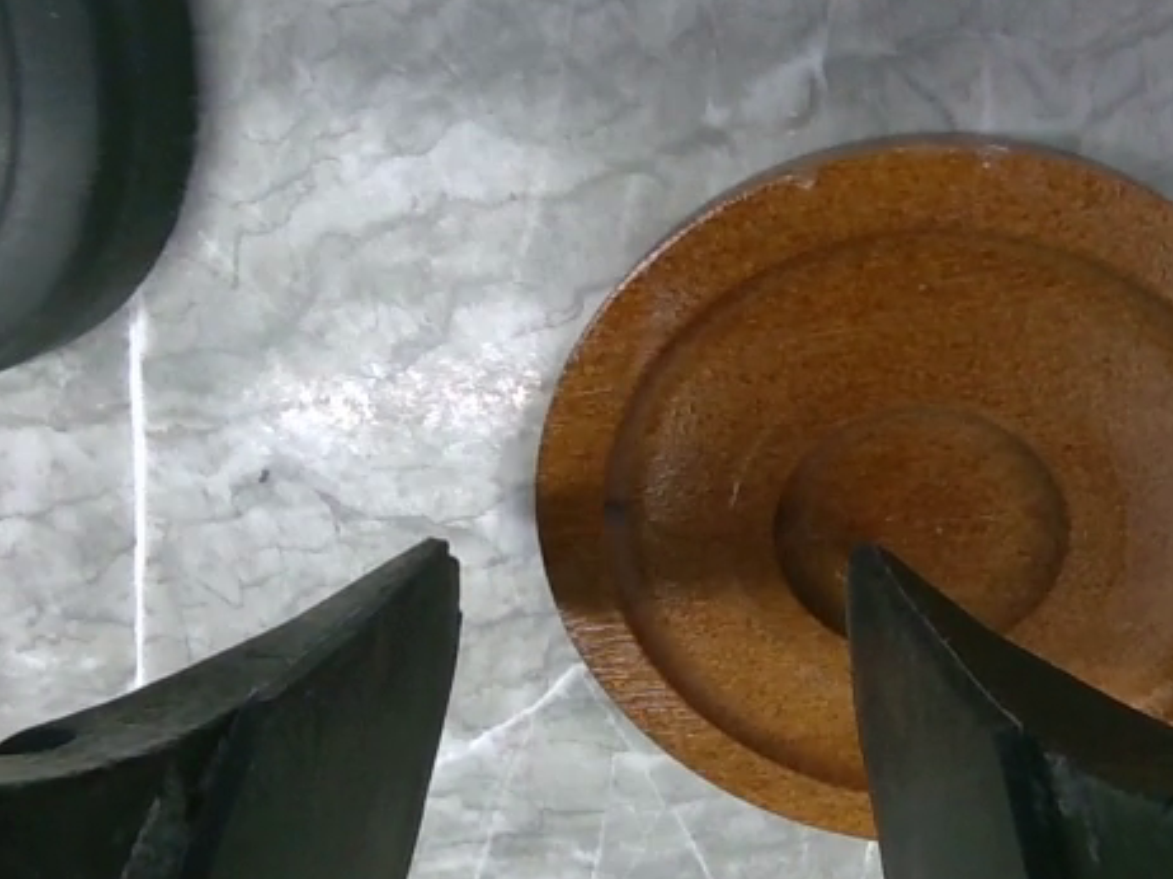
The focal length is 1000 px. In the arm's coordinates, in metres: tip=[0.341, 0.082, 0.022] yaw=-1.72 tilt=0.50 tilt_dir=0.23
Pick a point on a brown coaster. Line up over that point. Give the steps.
Brown coaster: at (973, 356)
Where the gripper would land: (650, 561)
Gap right in the image ≈ 0.043 m
Gap up in the image ≈ 0.035 m
Image right, in the arm's axes = (cos(yaw), sin(yaw)) = (cos(-1.72), sin(-1.72)) = (-0.149, -0.989)
Image up, in the arm's axes = (-sin(yaw), cos(yaw)) = (0.989, -0.149)
Move = gap right * image right + gap up * image up = 0.043 * (-0.149, -0.989) + 0.035 * (0.989, -0.149) = (0.028, -0.048) m
Target = tip + move = (0.341, 0.082) + (0.028, -0.048) = (0.369, 0.034) m
Length of the move = sqrt(0.028^2 + (-0.048)^2) = 0.056 m
Lined up before the move (within 0.02 m)? 0.056 >= 0.02, so no
